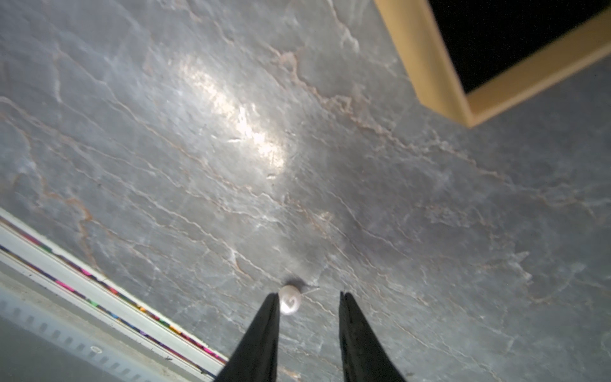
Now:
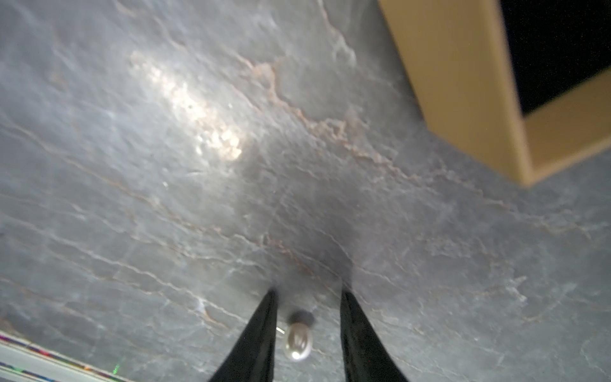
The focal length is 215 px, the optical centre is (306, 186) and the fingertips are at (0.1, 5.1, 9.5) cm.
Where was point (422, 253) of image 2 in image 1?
[422, 220]
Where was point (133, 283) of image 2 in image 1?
[183, 231]
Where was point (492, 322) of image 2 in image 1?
[497, 299]
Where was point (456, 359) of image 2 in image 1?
[463, 337]
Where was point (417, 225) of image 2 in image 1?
[416, 192]
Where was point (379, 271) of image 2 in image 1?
[383, 235]
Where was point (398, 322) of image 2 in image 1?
[403, 290]
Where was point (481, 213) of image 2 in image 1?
[476, 183]
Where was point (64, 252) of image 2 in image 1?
[138, 201]
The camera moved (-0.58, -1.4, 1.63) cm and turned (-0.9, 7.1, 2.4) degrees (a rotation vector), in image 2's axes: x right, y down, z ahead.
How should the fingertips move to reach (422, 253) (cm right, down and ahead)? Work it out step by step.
Same point in image 1: (422, 220)
Lens distortion: small
Without the rotation = (422, 220) rotated by (0.9, -7.1, -2.4) degrees = (391, 211)
Parallax in y = 211 - 253 = -42 px
Pixels from centre = 211 - 186 = 25 px
Depth = (focal length * move down - pixels from centre * move ahead) / parallax = (215 * (-1.4) - 25 * 1.63) / (-42) = (-301 - 40.75) / (-42) = -341.75 / (-42) = 8.1 cm
Right of the camera = (x - centre x) * depth / focal length = (422 - 306) * 8.1 / 215 = 4.4 cm
Down from the camera = (y - centre y) * depth / focal length = (253 - 186) * 8.1 / 215 = 2.5 cm
Offset = (right, down, depth) - fingertips = (4.4, 2.5, 8.1) - (0.1, 5.1, 9.5) = (4.3, -2.6, -1.4) cm
Would the fingertips close on that exact spot? no
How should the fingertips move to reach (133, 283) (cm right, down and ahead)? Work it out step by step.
Same point in image 1: (183, 231)
Lens distortion: small
Without the rotation = (183, 231) rotated by (0.9, -7.1, -2.4) degrees = (147, 237)
Parallax in y = 237 - 283 = -46 px
Pixels from centre = 237 - 186 = 51 px
Depth = (focal length * move down - pixels from centre * move ahead) / parallax = (215 * (-1.4) - 51 * 1.63) / (-46) = (-301 - 83.13) / (-46) = -384.13 / (-46) = 8.4 cm
Right of the camera ~ -6.8 cm
Down from the camera ~ 3.5 cm
Offset = (right, down, depth) - fingertips = (-6.8, 3.5, 8.4) - (0.1, 5.1, 9.5) = (-6.9, -1.6, -1.1) cm
Would the fingertips close on that exact spot? no
